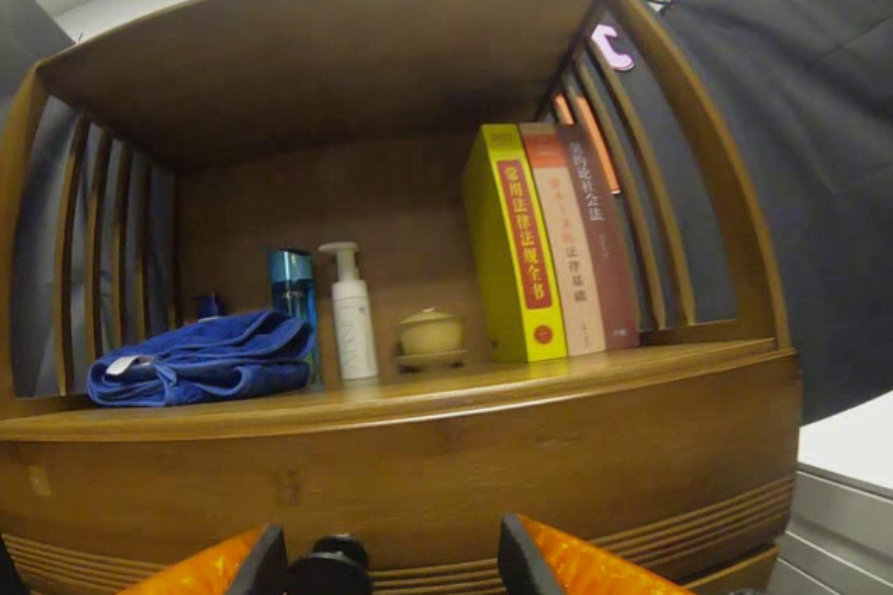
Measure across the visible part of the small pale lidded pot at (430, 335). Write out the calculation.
Physical size ≈ 7.6 cm
Opposite edges: (397, 342), (464, 336)
Size in pixels = √((464 - 397)² + (342 - 336)²) = 67 px
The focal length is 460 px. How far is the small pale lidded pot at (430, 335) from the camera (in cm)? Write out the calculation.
Distance = focal length × physical size / size in pixels = 460 × 7.6 / 67 = 52.2 cm
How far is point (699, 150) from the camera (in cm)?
24.5
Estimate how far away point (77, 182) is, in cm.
38.8
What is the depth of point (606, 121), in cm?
39.0
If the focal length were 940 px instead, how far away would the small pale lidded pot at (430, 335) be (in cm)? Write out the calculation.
Distance = focal length × physical size / size in pixels = 940 × 7.6 / 67 = 106.6 cm
